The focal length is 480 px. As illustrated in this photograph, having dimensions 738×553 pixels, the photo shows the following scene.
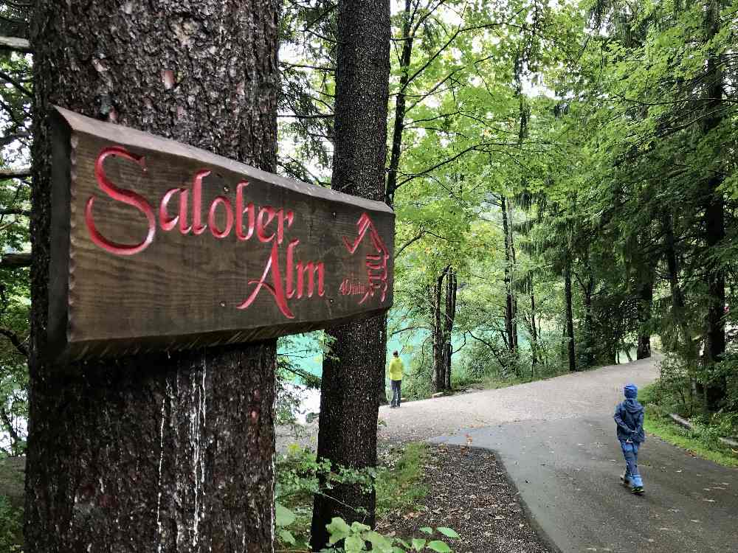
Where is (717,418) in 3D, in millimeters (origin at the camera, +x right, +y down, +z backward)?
(7106, 2895, -9797)

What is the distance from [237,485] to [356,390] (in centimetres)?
295

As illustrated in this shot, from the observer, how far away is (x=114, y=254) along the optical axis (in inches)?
35.1

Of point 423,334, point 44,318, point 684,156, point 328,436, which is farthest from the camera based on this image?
point 423,334

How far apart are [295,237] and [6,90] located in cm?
472

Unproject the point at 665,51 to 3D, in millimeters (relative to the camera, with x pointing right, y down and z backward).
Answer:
(4627, -3521, -7508)

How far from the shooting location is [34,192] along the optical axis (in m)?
1.13

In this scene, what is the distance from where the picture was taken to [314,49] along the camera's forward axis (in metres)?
6.32

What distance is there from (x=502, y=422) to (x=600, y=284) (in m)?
13.2

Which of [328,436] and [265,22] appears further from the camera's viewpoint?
[328,436]

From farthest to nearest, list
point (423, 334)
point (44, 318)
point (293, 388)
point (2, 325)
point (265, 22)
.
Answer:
point (423, 334) → point (293, 388) → point (2, 325) → point (265, 22) → point (44, 318)

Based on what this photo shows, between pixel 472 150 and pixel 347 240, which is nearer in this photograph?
pixel 347 240

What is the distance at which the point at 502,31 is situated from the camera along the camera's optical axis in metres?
7.70

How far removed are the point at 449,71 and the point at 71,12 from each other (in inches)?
322

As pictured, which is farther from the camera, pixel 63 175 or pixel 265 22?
pixel 265 22

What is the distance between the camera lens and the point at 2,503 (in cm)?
383

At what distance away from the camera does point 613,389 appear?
48.9 feet

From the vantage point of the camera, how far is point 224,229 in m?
1.10

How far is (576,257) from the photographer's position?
1244cm

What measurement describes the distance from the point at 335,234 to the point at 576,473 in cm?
765

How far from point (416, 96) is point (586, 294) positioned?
15.7 meters

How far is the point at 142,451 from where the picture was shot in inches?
41.8

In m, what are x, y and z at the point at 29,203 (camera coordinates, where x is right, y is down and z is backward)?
(-3.27, -0.71, -4.63)
